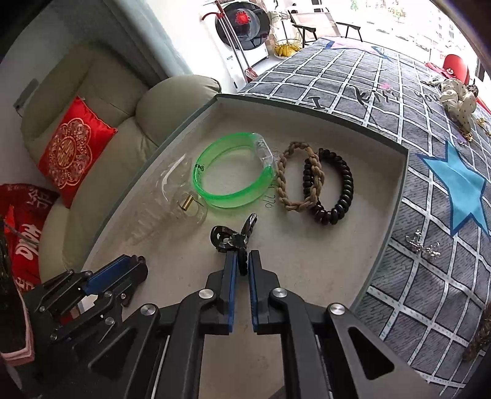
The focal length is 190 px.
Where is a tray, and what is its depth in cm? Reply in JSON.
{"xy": [326, 263], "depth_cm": 11.4}
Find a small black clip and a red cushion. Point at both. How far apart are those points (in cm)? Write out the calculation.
Small black clip: at (224, 238), depth ~ 12.8 cm
Red cushion: at (84, 144), depth ~ 54.6 cm
Difference in the image plane ~ 69.3 cm
Depth difference = 54.6 - 12.8 = 41.8 cm
Distance = sqrt(difference in the image plane**2 + depth difference**2) = sqrt(69.3**2 + 41.8**2) = 80.9 cm
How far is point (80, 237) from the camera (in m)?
0.417
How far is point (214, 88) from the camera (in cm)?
42.0
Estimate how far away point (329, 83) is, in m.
0.198
